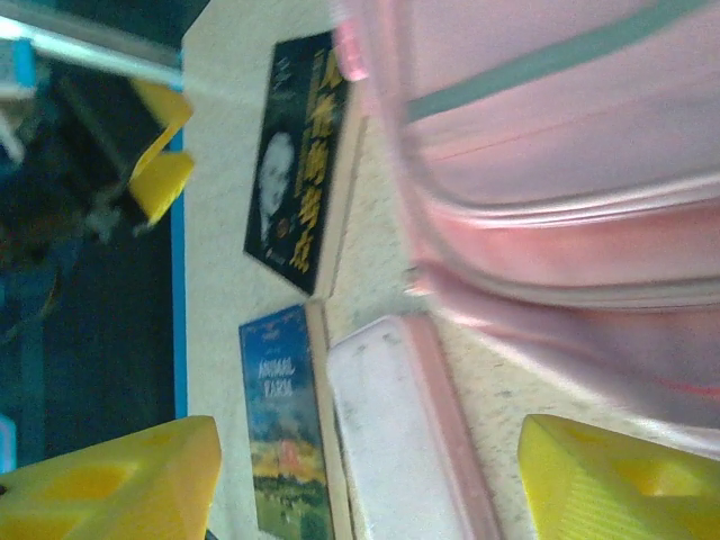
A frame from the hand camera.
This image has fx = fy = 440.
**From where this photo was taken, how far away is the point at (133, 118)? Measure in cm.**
25.5

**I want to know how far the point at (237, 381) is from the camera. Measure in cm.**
51.4

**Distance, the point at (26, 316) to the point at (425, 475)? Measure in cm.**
61.0

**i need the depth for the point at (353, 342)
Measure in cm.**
30.5

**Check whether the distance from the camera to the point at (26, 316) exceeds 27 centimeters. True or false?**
true

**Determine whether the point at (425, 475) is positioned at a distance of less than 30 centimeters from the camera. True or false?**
true

